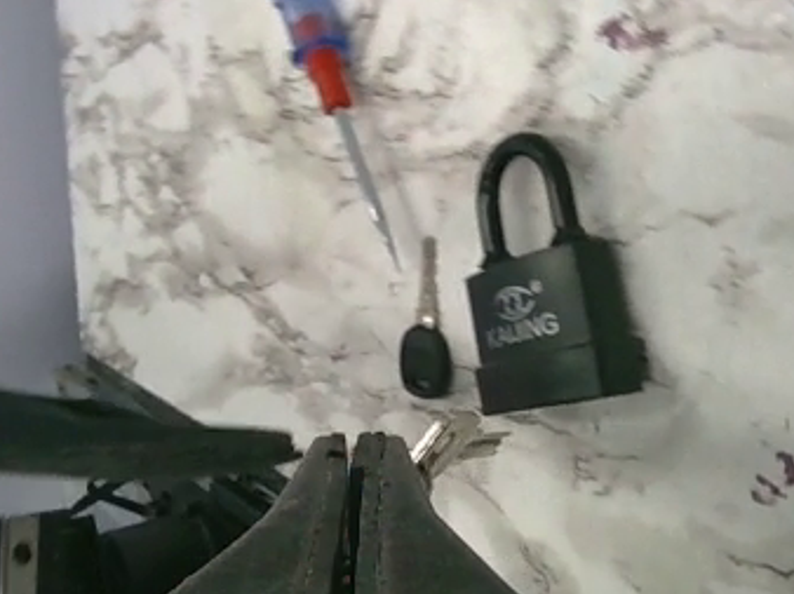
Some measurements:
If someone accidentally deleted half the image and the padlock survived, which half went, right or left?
left
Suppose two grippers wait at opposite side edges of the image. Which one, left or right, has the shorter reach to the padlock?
right
